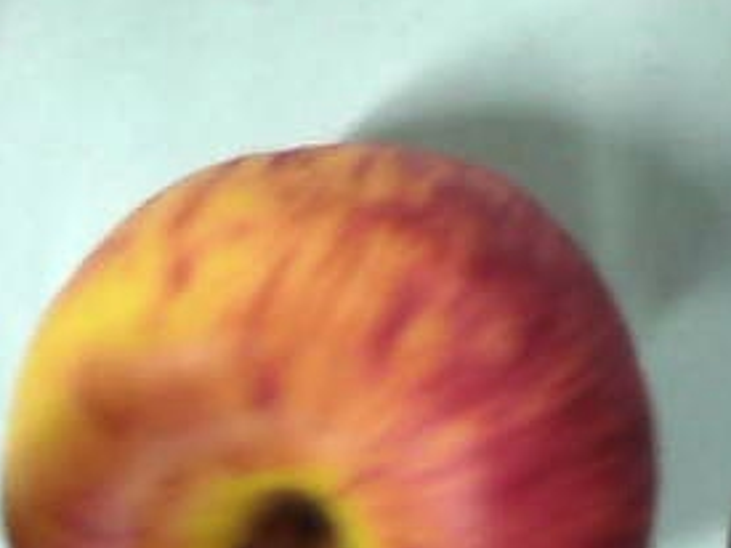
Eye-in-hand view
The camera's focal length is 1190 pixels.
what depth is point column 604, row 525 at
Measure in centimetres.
11.0 centimetres or so.
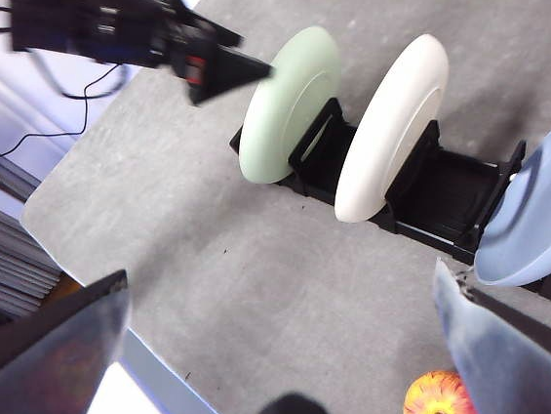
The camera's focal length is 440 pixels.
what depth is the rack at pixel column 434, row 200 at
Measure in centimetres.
49.7 centimetres or so.
